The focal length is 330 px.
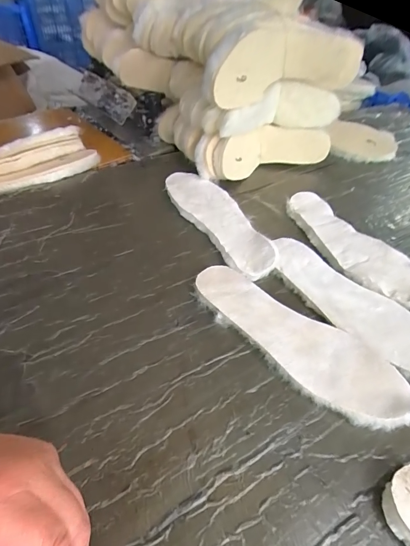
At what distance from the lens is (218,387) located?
360mm

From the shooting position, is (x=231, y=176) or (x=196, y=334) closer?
(x=196, y=334)

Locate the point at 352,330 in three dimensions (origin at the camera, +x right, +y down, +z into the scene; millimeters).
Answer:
(178, 70, 406)

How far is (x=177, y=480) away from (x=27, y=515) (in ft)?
0.523

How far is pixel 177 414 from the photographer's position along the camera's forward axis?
0.338m

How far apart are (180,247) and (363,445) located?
338mm

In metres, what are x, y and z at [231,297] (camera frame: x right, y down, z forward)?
(0.034, 0.032, 0.431)

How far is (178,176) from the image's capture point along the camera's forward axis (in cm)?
61.6

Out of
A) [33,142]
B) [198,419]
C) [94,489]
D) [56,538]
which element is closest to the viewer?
[56,538]

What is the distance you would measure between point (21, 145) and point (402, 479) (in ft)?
2.356

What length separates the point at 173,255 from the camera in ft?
1.627

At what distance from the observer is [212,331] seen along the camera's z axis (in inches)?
16.17

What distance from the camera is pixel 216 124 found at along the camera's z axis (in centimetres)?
56.7

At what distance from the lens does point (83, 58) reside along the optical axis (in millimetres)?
2225

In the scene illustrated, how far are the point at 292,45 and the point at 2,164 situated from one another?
1.708ft

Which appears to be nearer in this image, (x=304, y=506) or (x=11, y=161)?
(x=304, y=506)

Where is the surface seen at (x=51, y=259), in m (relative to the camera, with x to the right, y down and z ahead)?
(-0.221, -0.020, 0.478)

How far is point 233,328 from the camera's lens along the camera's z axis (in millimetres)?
407

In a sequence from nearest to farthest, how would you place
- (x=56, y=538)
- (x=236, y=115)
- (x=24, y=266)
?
(x=56, y=538)
(x=24, y=266)
(x=236, y=115)

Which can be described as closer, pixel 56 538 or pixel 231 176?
pixel 56 538

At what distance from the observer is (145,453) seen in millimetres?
309

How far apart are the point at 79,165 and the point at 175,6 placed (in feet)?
1.017

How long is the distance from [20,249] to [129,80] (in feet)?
1.389
